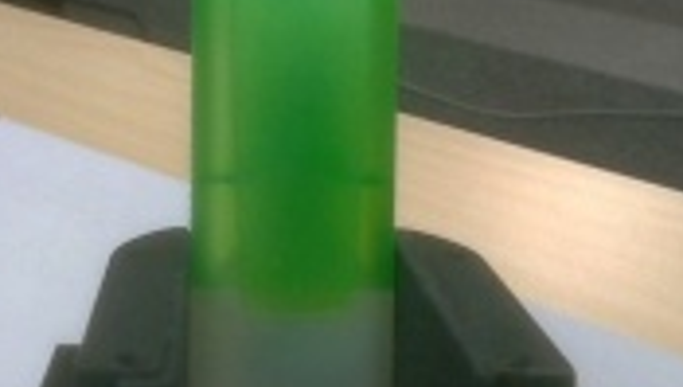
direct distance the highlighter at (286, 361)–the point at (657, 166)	1.38 meters
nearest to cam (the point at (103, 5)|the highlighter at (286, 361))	the highlighter at (286, 361)
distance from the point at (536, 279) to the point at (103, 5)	1.54 meters
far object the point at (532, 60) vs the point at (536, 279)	the point at (532, 60)
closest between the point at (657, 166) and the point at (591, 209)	the point at (591, 209)
